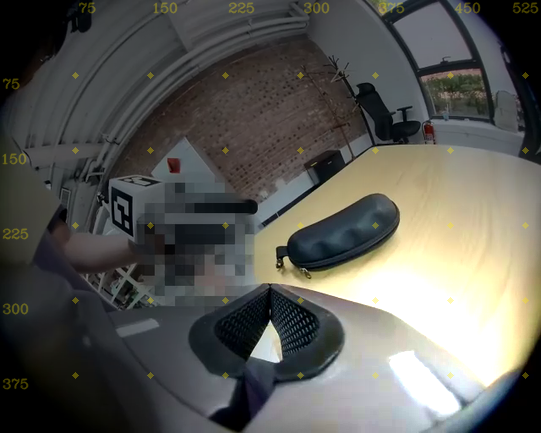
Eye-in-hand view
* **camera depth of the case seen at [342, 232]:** 14.0 centimeters.
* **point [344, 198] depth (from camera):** 27.8 centimeters.
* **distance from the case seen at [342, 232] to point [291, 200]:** 193.3 centimeters.
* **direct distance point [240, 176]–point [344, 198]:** 170.8 centimeters.
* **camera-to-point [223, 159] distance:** 162.7 centimeters.
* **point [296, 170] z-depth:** 187.4 centimeters.
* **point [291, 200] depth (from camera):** 203.2 centimeters.
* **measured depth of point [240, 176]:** 176.6 centimeters.
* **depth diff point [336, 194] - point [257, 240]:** -5.1 centimeters.
